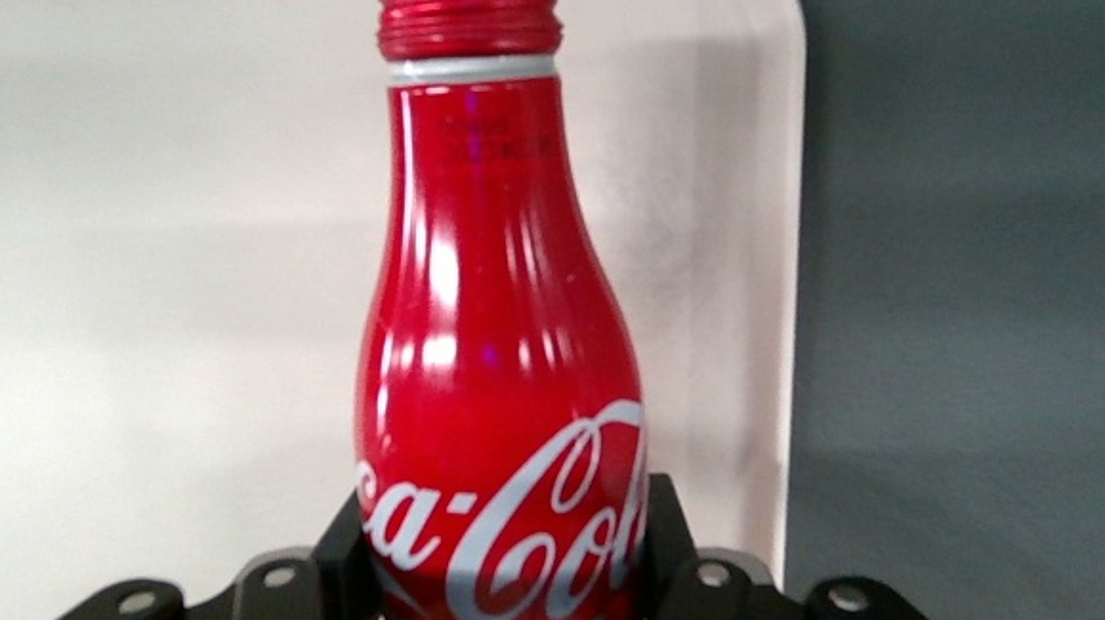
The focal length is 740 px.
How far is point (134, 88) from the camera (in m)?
0.210
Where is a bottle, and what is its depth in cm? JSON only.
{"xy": [500, 437], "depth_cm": 10.4}
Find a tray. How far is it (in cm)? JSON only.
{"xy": [161, 145], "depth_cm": 21.0}
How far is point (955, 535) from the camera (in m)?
0.187
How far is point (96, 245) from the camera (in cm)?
21.7
